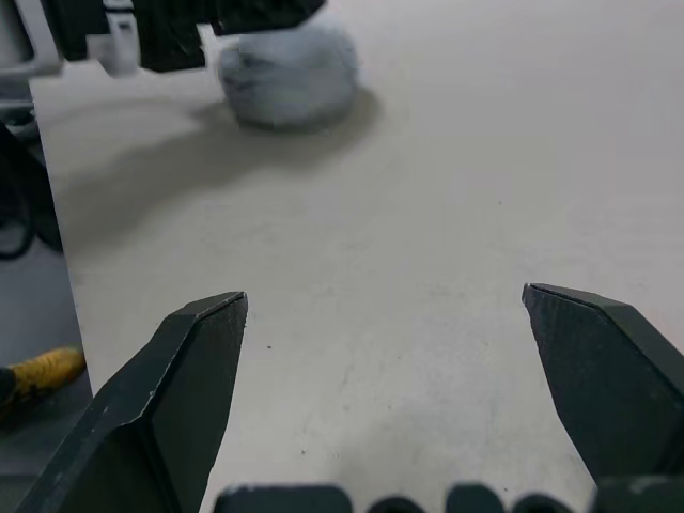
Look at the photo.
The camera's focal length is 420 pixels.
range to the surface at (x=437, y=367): 16.3 centimetres
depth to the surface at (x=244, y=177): 25.0 centimetres
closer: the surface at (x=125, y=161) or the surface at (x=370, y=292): the surface at (x=370, y=292)
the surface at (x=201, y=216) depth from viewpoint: 22.8 centimetres
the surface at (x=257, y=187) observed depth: 24.3 centimetres
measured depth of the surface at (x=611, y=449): 7.2 centimetres
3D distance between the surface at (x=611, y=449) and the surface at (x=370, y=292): 12.4 centimetres
